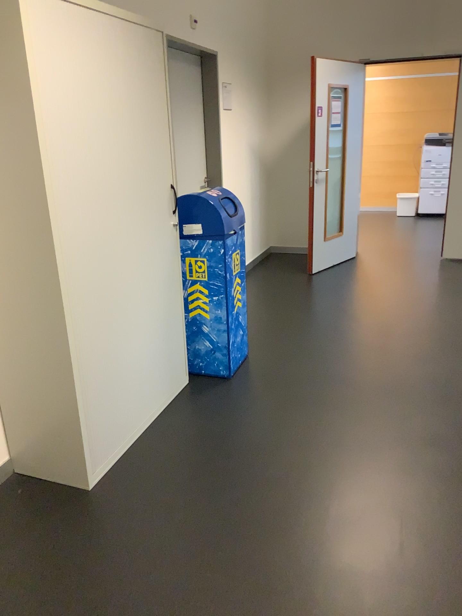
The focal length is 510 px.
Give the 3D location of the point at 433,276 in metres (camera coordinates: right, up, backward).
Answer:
(1.94, 0.23, -4.88)

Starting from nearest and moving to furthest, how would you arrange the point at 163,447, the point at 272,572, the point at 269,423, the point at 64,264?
the point at 272,572 → the point at 64,264 → the point at 163,447 → the point at 269,423

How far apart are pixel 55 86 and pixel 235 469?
1.66 m

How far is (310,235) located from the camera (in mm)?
4984

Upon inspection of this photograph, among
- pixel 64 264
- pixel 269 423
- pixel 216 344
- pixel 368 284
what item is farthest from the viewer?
pixel 368 284

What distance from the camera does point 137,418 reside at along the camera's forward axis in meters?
2.49

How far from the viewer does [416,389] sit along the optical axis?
2836 millimetres

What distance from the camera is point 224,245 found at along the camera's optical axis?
9.69ft

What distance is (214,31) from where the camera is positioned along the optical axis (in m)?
4.01

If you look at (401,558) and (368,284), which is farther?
(368,284)

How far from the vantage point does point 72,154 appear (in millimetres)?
1853

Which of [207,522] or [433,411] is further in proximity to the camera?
[433,411]

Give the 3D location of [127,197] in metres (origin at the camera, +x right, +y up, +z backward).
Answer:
(-0.45, 0.45, -2.23)

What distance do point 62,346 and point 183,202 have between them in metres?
1.11

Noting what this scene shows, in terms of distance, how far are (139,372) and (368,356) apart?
5.09 feet

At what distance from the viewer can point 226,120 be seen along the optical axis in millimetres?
4535

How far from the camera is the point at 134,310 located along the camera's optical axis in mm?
2385

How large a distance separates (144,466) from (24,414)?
22.2 inches

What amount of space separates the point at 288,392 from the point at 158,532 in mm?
1205

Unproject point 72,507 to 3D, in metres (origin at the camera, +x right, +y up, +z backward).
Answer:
(-0.63, -0.82, -2.03)

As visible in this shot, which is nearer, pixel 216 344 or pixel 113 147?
pixel 113 147

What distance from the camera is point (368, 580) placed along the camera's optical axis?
166 cm

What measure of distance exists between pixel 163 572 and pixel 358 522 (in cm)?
73
